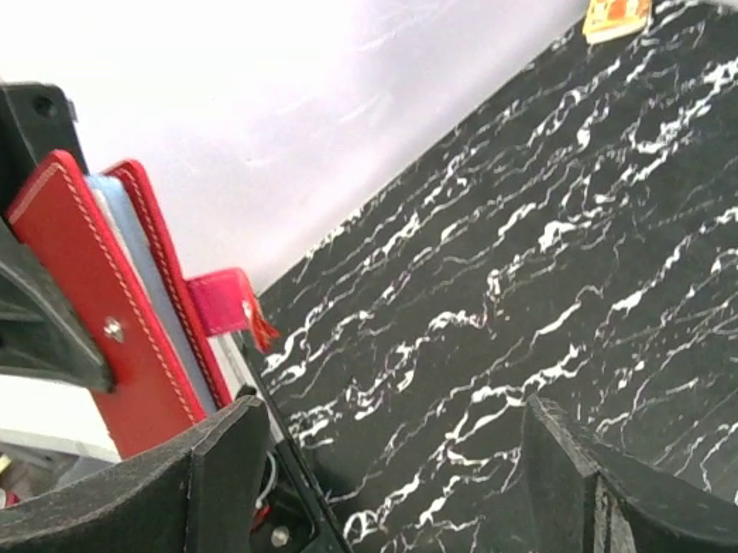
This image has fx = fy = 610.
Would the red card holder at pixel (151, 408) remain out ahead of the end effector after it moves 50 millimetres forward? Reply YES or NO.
NO
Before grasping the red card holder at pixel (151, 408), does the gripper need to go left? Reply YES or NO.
YES
